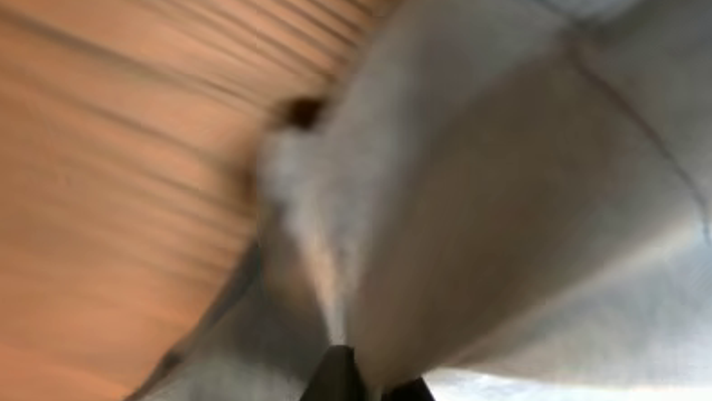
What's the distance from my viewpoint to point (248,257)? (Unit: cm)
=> About 13.0 cm.
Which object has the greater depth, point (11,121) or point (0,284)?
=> Point (0,284).
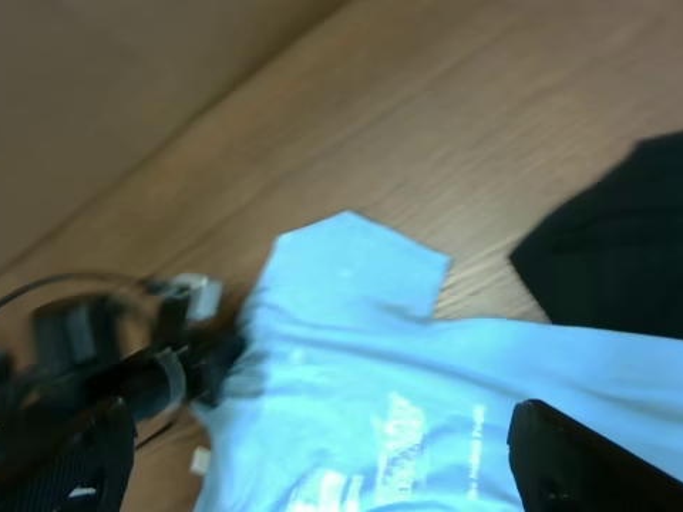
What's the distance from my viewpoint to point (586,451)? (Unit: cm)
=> About 7.2 cm.
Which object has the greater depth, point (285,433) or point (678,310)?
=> Point (285,433).
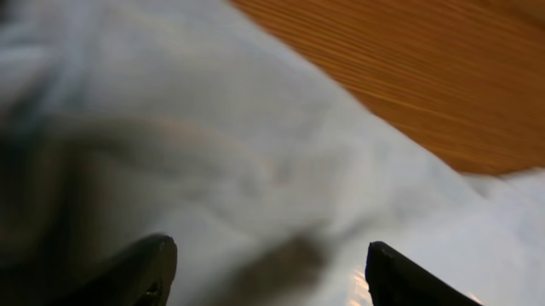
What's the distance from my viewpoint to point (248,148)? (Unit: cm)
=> About 12.6 cm.
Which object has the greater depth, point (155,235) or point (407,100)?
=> Point (407,100).
